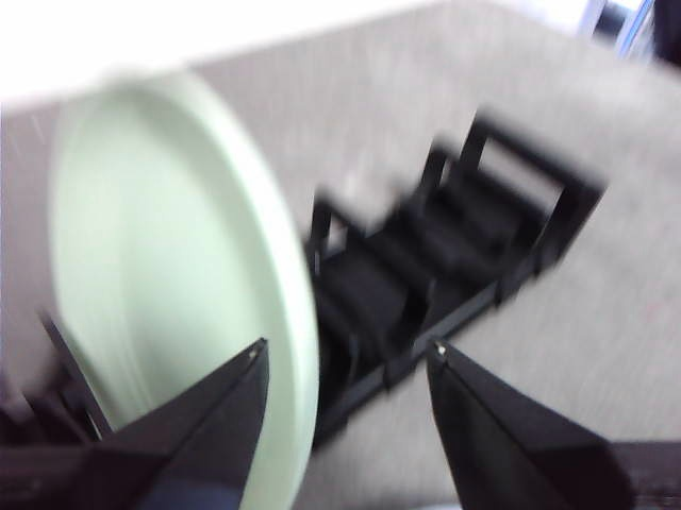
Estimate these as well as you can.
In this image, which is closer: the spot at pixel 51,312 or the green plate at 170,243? the green plate at 170,243
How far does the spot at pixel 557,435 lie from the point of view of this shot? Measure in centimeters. roughly 8.1 cm
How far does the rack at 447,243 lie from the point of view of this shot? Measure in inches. roughly 14.8 in
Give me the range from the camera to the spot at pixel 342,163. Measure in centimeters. roughly 46.8 cm
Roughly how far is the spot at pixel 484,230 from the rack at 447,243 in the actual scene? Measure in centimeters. roughly 3.2 cm
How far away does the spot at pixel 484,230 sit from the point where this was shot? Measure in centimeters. roughly 38.0 cm
